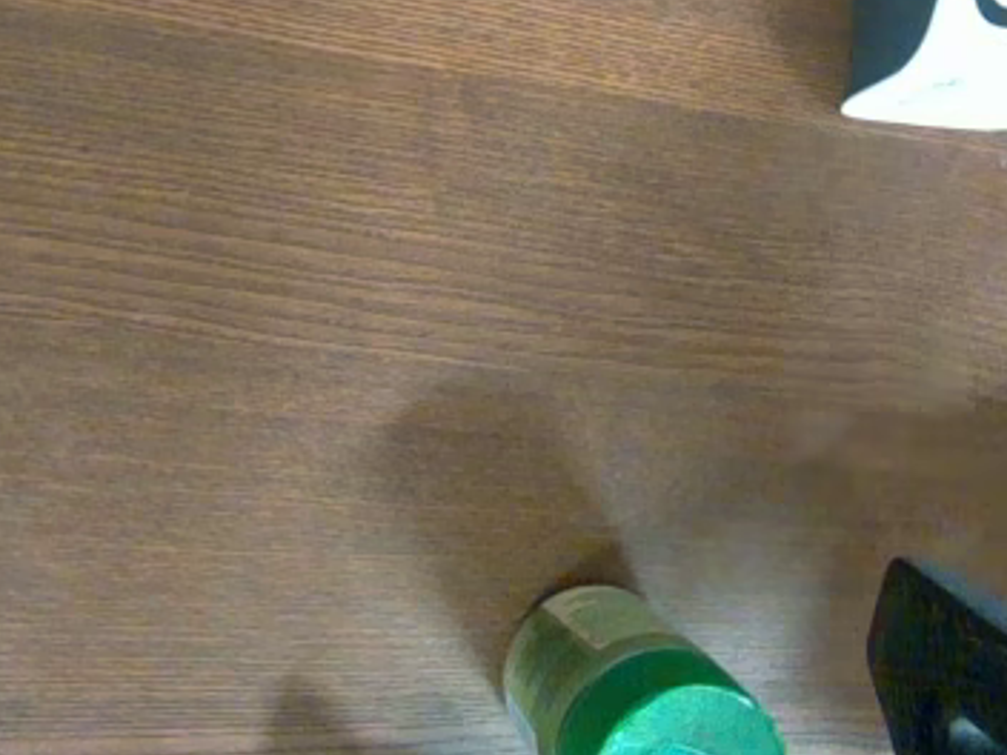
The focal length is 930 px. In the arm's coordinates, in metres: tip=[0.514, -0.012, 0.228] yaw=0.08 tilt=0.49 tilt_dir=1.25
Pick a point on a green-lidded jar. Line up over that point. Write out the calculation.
Green-lidded jar: at (650, 730)
Going straight down, the gripper lands at: (281, 374)
Gap right in the image: about 0.104 m
Gap up in the image: about -0.098 m
Image right, in the arm's axes = (cos(yaw), sin(yaw)) = (cos(0.08), sin(0.08)) = (0.997, 0.080)
Image up, in the arm's axes = (-sin(yaw), cos(yaw)) = (-0.080, 0.997)
Move = gap right * image right + gap up * image up = 0.104 * (0.997, 0.080) + (-0.098) * (-0.080, 0.997) = (0.112, -0.089) m
Goal = tip + move = (0.514, -0.012) + (0.112, -0.089) = (0.626, -0.101) m
Length of the move = sqrt(0.112^2 + (-0.089)^2) = 0.143 m
Lined up before the move (within 0.02 m)? 0.143 >= 0.02, so no
